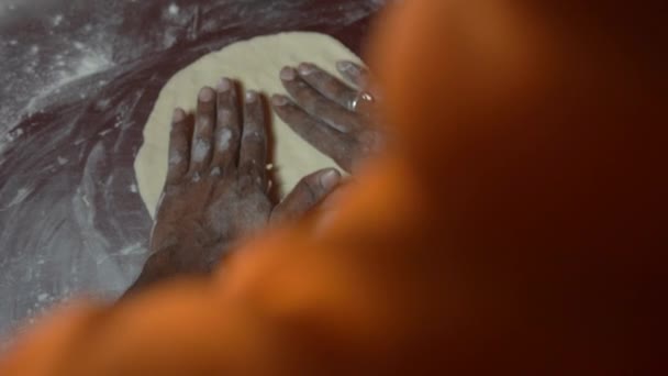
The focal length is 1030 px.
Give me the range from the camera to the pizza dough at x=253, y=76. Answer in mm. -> approximately 850 mm
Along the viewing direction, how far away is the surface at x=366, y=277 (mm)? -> approximately 427 mm
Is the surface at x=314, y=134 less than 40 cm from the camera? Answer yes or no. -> no
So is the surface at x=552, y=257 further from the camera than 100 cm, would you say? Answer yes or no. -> no
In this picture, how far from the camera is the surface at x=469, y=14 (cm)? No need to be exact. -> approximately 47 cm
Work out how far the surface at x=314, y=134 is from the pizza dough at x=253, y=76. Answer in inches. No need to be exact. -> approximately 3 in
